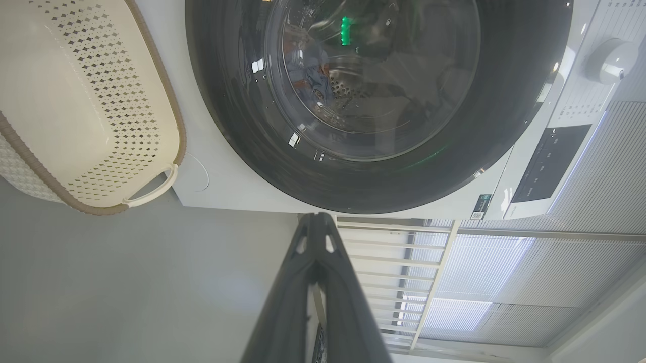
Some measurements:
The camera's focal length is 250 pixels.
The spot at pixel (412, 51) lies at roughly 0.35 m from the camera.
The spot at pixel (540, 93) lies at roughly 0.30 m from the camera.
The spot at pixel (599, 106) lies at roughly 0.33 m from the camera.
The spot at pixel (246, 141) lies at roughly 0.39 m from the camera.
